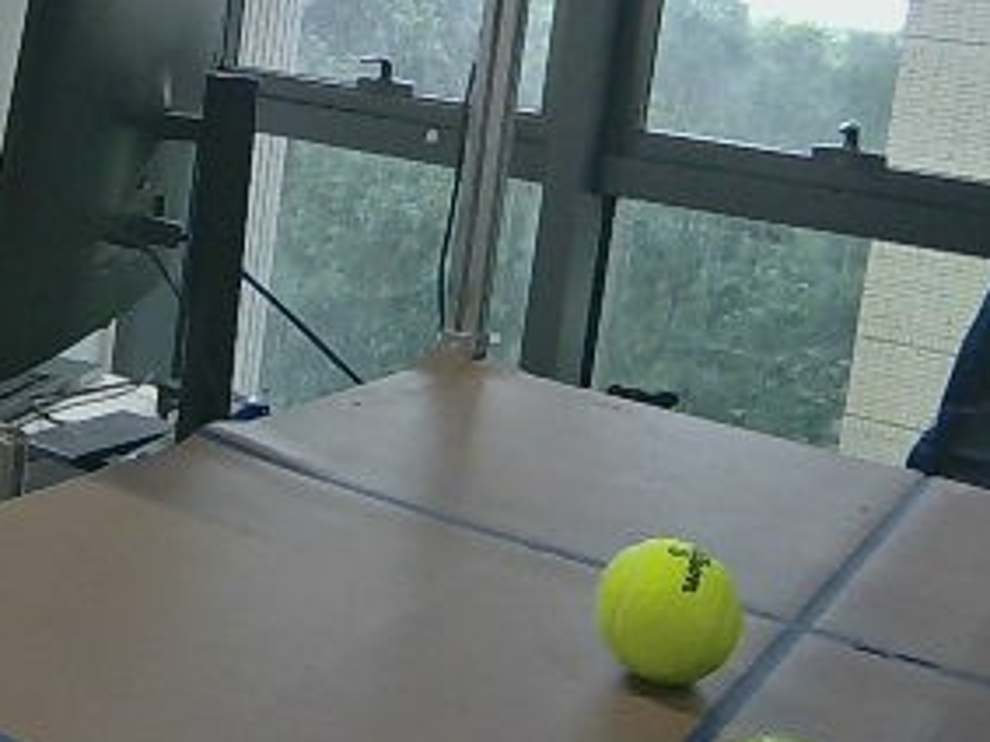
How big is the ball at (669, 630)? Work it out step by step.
True size: about 6.5 cm
Endpoints: (669, 540), (669, 684)
Apparent size = 684 - 540 = 144 px
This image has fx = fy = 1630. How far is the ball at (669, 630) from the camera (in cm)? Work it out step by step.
Depth = focal length * true size / apparent size = 1630 * 6.5 / 144 = 73.6 cm
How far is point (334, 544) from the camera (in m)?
0.913
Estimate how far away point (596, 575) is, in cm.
92.0
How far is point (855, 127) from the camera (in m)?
2.692
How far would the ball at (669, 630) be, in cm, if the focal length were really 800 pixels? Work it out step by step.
Depth = focal length * true size / apparent size = 800 * 6.5 / 144 = 36.1 cm
